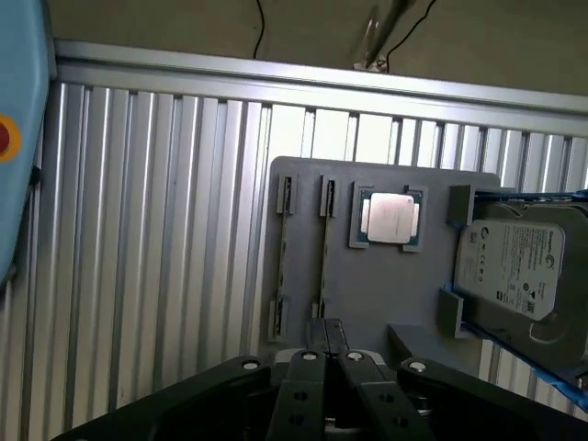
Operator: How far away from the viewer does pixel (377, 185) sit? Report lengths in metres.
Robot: About 0.32 m
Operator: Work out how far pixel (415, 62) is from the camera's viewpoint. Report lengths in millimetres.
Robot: About 1159 mm
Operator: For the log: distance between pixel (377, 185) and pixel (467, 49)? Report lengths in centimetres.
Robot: About 111 cm
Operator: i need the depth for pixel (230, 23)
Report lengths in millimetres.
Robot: About 1140 mm
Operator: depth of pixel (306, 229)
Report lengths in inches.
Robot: About 13 in
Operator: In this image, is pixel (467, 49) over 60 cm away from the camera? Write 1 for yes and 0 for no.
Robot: 1
